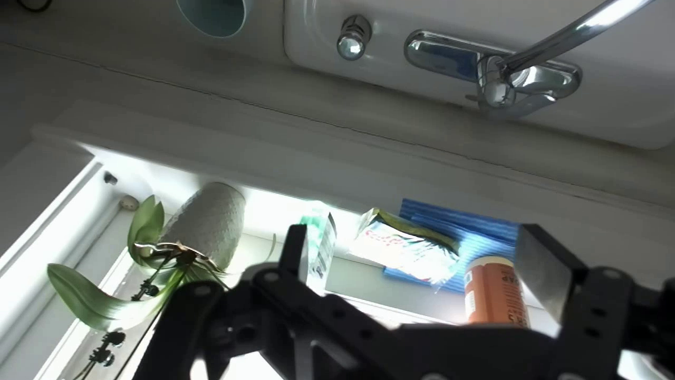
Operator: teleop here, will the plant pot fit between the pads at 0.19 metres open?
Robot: Yes
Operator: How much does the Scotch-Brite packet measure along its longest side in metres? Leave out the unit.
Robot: 0.126
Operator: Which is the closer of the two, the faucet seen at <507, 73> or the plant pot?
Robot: plant pot
